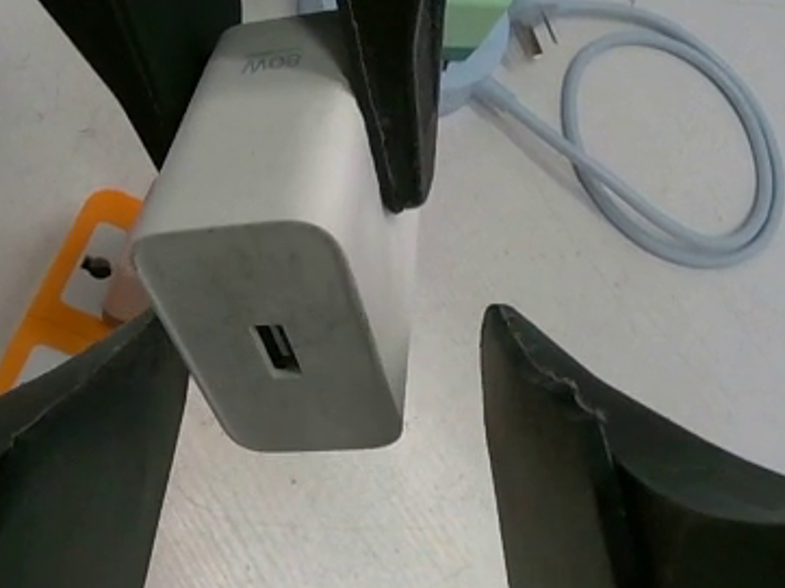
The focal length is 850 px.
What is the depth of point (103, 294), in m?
0.295
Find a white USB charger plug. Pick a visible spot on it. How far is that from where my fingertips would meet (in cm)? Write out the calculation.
Where the fingertips would meet: at (333, 324), depth ≈ 14.9 cm
White USB charger plug: at (274, 261), depth ≈ 11.4 cm
Ahead = object depth − fingertip depth = 11.4 − 14.9 = -3.5 cm
Right of the fingertips ≈ -0.6 cm
Down from the fingertips ≈ -1.2 cm
Distance = √(ahead² + right² + down²) = √((-3.5)² + (-0.6)² + (-1.2)²) = 3.7 cm
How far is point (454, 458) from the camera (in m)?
0.353
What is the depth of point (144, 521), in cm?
12.3
